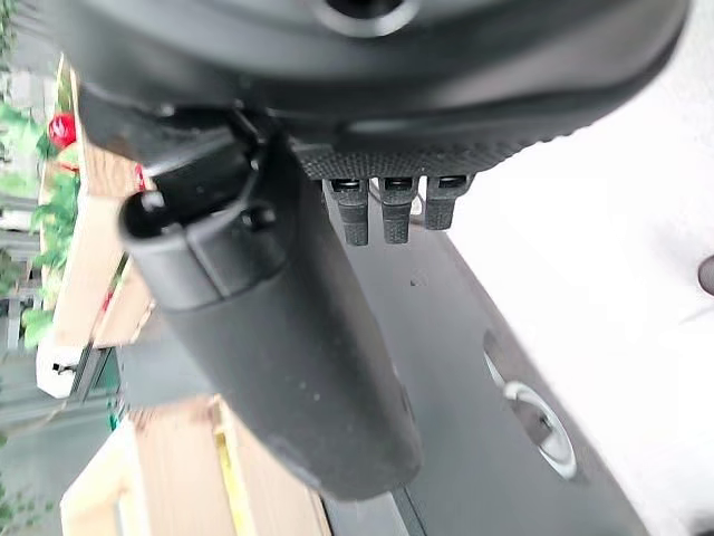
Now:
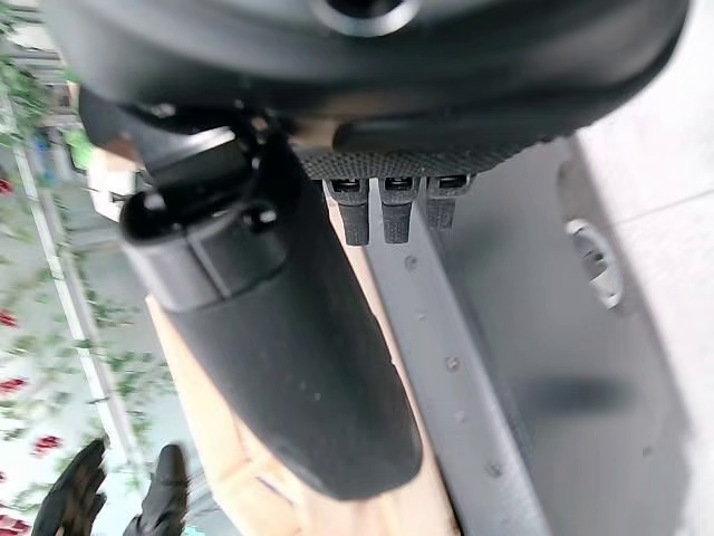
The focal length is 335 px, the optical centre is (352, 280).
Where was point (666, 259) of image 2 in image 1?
[603, 419]
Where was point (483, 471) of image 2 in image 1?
out of view
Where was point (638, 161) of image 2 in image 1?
[551, 330]
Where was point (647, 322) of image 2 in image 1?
[608, 488]
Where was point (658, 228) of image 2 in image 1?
[586, 389]
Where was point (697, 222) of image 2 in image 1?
[617, 383]
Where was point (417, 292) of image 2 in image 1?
hidden
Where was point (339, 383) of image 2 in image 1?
on the gripper
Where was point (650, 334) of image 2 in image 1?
[615, 502]
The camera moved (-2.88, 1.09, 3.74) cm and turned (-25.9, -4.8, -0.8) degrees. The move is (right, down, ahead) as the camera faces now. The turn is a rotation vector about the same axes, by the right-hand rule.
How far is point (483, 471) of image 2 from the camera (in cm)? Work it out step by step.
Match in image 1: out of view, so can't triangulate
Depth by eye ~ 27.7 cm
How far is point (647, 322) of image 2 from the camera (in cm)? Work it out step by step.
Match in image 1: (608, 488)
Lens distortion: small
With the camera's turn undone = (608, 488) rotated by (25.9, 4.8, 0.8) degrees = (609, 325)
Shift in x = 609 - 647 = -38 px
Pixels from centre = 609 - 352 = 257 px
Depth = (focal length * move right - pixels from centre * move ahead) / shift = (335 * (-2.88) - 257 * 3.74) / (-38) = (-964.8 - 961.18) / (-38) = -1925.98 / (-38) = 50.7 cm
